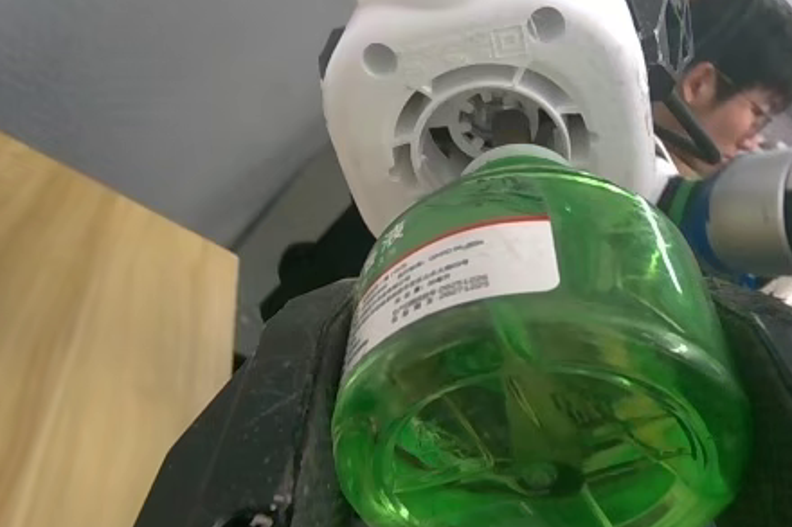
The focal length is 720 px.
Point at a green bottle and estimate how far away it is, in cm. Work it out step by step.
Pixel: (542, 414)
Edge pixels: (352, 336), (747, 407)
Size in the image = √((747 − 352)² + (407 − 336)²) = 401 px
Physical size ≈ 4.0 cm
Distance from the camera = focal length × physical size ÷ size in the image = 720 × 4.0 ÷ 401 = 7.2 cm
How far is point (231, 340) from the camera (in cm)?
50.5
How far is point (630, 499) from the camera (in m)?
0.077
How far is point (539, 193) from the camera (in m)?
0.079
